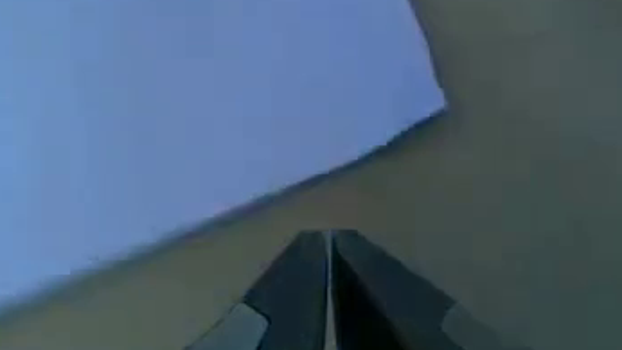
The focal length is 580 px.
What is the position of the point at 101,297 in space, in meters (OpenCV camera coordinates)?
(-0.052, 0.030, 0.141)

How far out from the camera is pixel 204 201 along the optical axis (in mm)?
135

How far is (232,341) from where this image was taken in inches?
2.53

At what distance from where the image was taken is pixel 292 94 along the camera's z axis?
0.132 m

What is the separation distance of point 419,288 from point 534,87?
0.064m

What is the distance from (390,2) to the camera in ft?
0.425

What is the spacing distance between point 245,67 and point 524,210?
6.9 centimetres

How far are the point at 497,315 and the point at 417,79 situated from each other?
2.09 inches

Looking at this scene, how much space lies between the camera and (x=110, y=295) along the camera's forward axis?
14.0cm

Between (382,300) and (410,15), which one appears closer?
(382,300)

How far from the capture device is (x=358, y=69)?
0.426ft

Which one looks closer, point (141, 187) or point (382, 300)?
point (382, 300)

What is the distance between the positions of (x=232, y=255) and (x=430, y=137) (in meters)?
0.052

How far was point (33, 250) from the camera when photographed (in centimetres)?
14.1

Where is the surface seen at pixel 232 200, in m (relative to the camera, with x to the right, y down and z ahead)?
(-0.018, 0.006, 0.134)

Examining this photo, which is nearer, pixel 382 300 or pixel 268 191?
pixel 382 300

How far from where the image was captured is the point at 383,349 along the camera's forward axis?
0.077 m

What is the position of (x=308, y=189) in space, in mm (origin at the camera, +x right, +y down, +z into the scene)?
(-1, 3, 132)

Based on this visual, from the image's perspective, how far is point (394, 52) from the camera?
12.9cm

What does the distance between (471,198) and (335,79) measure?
0.039 metres
